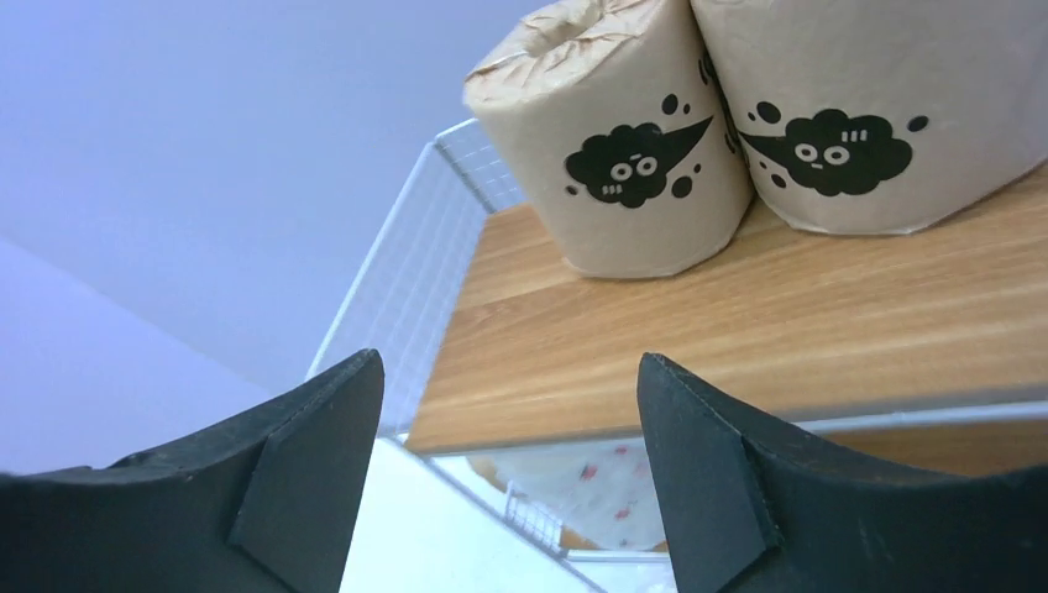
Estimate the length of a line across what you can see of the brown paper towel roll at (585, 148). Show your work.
Real size ≈ 8.9 cm
Edges: (513, 173), (718, 103)
Size in the image = √((718 - 513)² + (173 - 103)²) = 217 px
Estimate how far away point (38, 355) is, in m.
0.659
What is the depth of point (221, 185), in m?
0.581
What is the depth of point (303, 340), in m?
0.784
